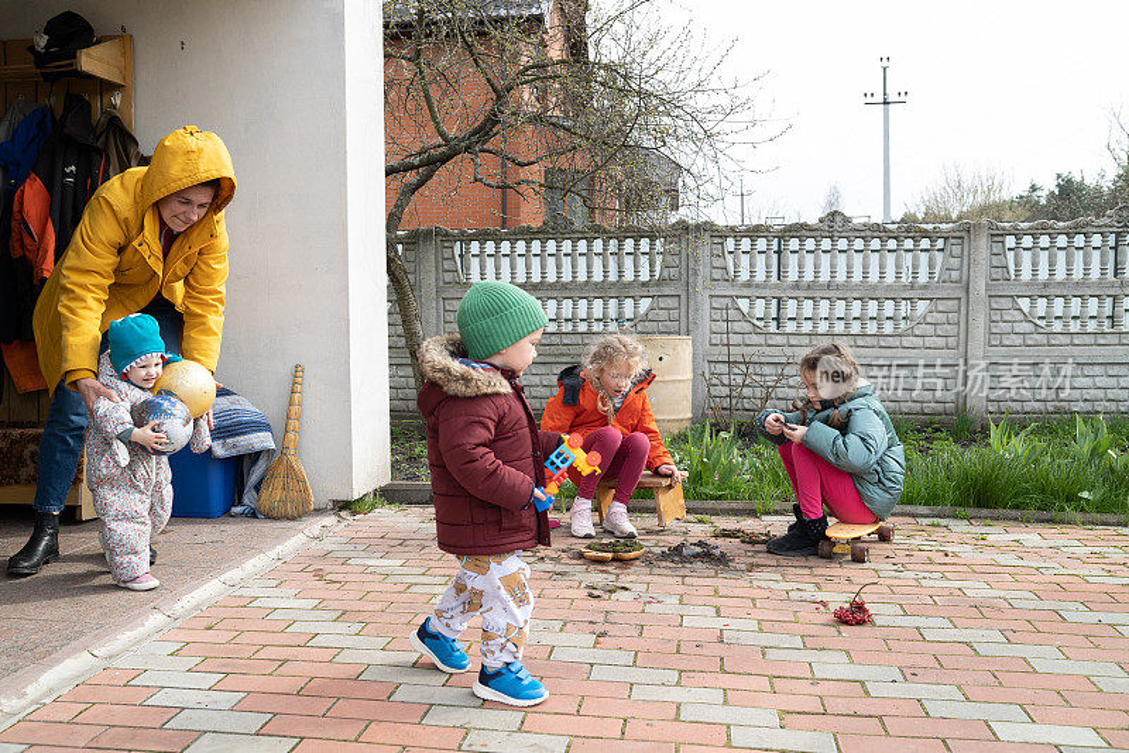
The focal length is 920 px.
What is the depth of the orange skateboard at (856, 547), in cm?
475.0
